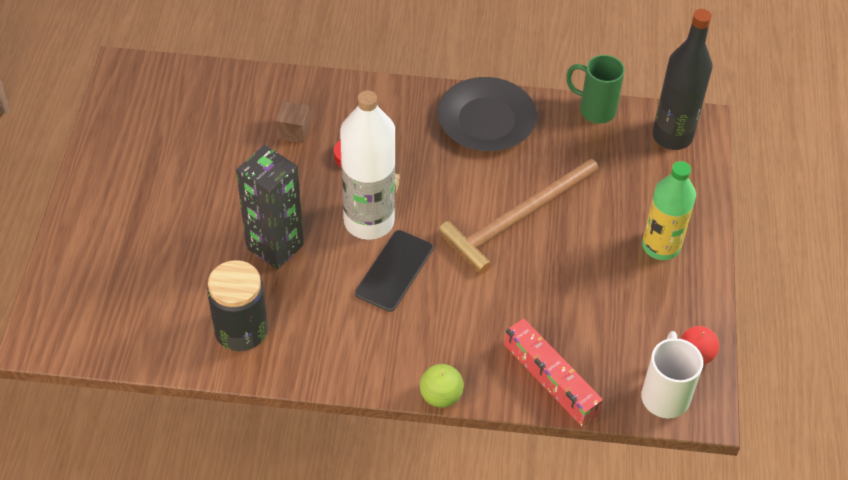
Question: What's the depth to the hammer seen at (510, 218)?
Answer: 2.43m.

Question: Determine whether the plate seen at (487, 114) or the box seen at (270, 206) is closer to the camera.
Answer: The box.

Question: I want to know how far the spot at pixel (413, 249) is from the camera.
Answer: 2.41m.

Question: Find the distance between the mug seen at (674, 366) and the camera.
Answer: 2.25m.

